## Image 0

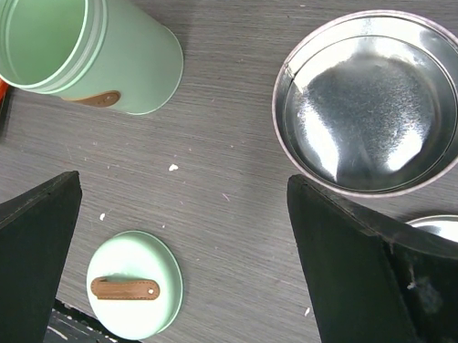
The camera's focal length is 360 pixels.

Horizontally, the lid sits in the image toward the left.
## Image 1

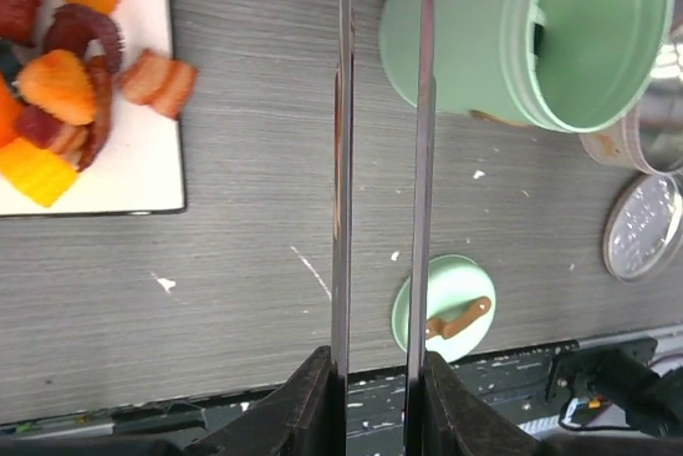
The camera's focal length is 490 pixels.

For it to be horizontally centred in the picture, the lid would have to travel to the left.
